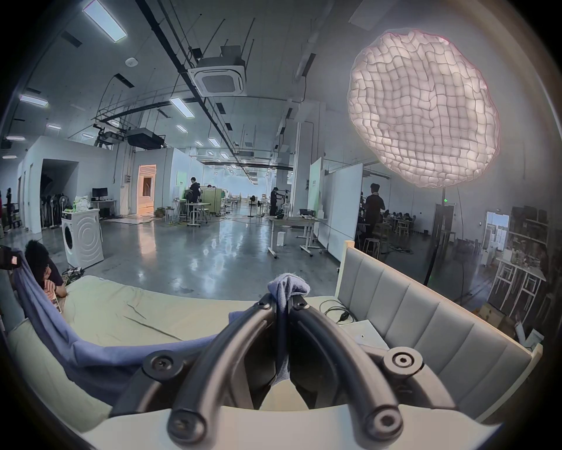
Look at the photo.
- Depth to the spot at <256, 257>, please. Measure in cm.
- That's 300.2 centimetres.
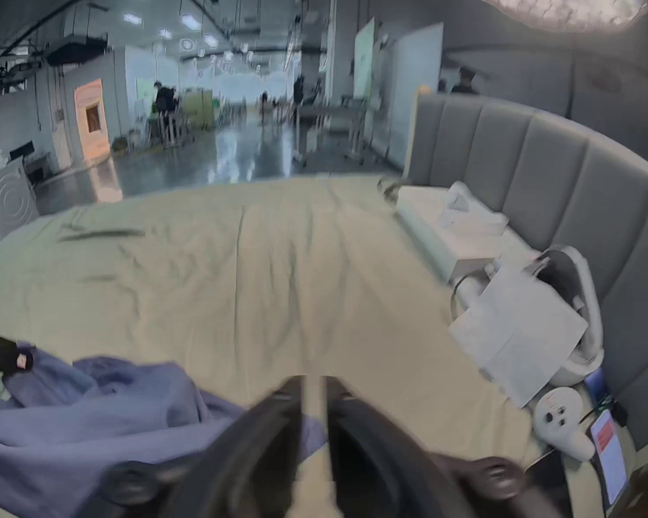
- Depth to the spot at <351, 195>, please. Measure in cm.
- That's 72.3 centimetres.
